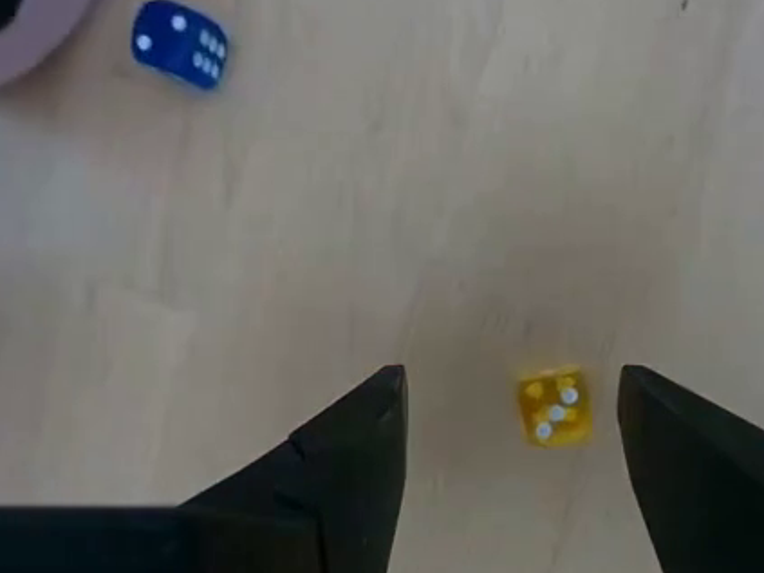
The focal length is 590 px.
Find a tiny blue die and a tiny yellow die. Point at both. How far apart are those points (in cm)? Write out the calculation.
Tiny blue die: pixel (179, 42), depth ~ 12.1 cm
Tiny yellow die: pixel (555, 407), depth ~ 13.0 cm
Gap in the image plane ~ 11.1 cm
Depth gap = 13.0 - 12.1 = 0.9 cm
Total distance = sqrt(gap in the image plane**2 + depth gap**2) = sqrt(11.1**2 + 0.9**2) = 11.1 cm
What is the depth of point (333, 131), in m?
0.131
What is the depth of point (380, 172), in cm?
13.1
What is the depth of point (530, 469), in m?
0.132
